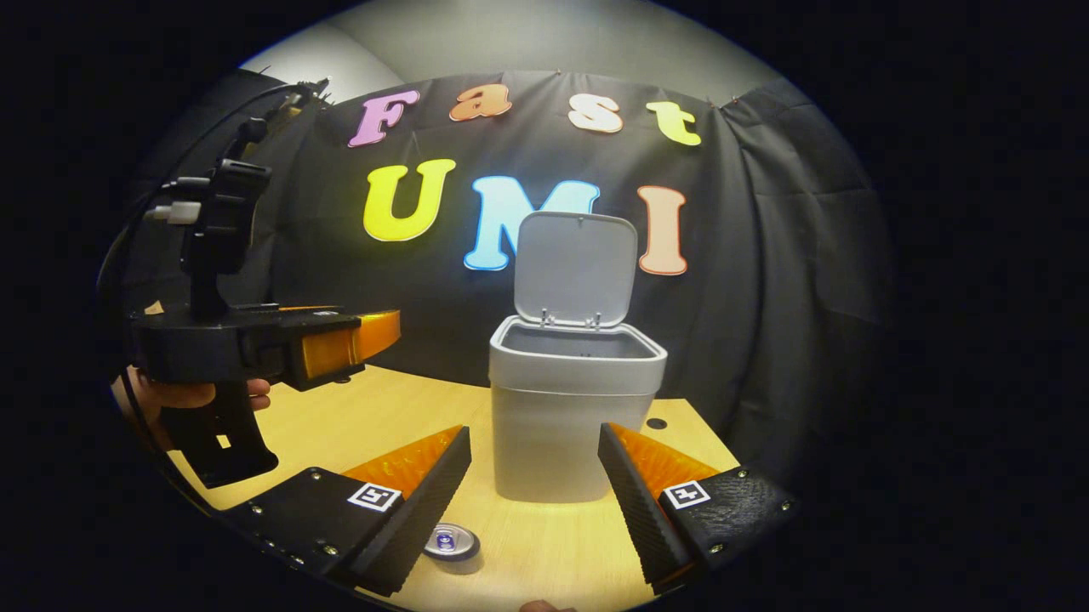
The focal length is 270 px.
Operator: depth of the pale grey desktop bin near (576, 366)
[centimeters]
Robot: Roughly 24.1cm from the viewpoint.
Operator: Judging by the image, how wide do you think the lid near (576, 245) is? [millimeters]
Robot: Roughly 199mm.
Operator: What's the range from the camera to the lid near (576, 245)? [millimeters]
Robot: Its depth is about 413mm.
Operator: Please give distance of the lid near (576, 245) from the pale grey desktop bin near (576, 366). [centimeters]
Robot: It comes to 24.7cm.
